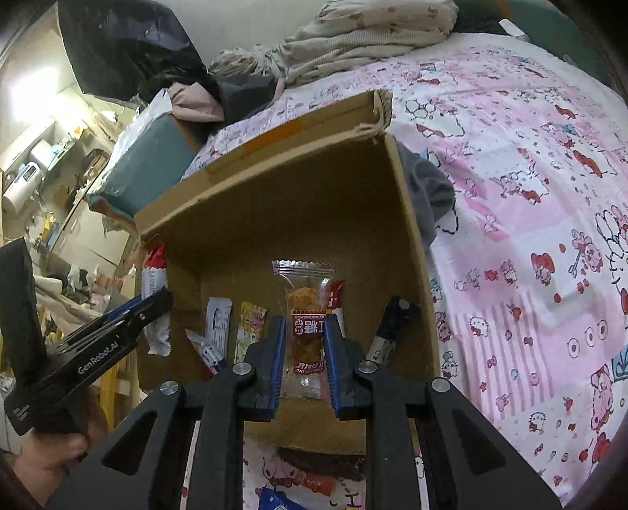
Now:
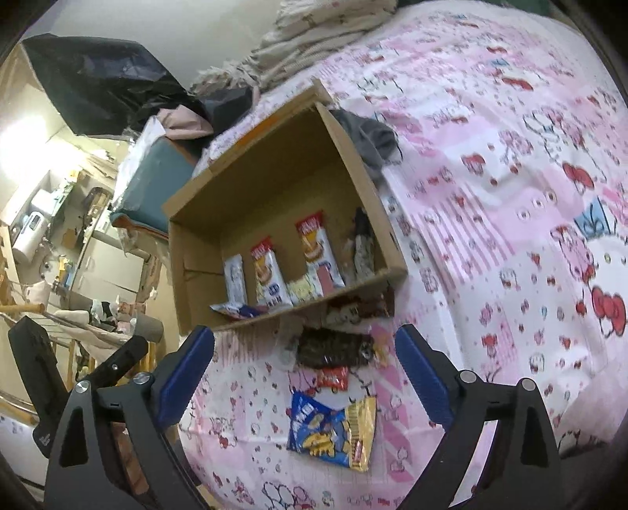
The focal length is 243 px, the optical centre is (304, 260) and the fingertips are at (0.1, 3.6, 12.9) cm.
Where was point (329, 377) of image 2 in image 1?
[312, 481]
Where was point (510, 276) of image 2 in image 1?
[540, 419]
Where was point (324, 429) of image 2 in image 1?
out of view
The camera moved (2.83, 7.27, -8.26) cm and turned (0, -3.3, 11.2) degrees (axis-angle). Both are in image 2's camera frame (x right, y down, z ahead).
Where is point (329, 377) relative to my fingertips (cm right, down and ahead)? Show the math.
Same point in image 1: (312, 481)
Lens distortion: too large to triangulate
Depth ≈ 23.3 cm
Right of the camera ≈ 2.7 cm
Down from the camera ≈ 12.3 cm
Offset = (right, down, depth) - fingertips = (2.7, 12.3, 23.3) - (0.1, 3.6, 12.9) = (2.6, 8.7, 10.4) cm
Would the fingertips close on that exact spot? no
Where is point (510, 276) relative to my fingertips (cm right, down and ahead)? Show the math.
Same point in image 1: (540, 419)
Lens distortion: too large to triangulate
Depth ≈ 15.7 cm
Right of the camera ≈ 18.5 cm
Down from the camera ≈ 1.4 cm
Offset = (right, down, depth) - fingertips = (18.5, 1.4, 15.7) - (0.1, 3.6, 12.9) = (18.4, -2.2, 2.8) cm
Would the fingertips close on that exact spot? no
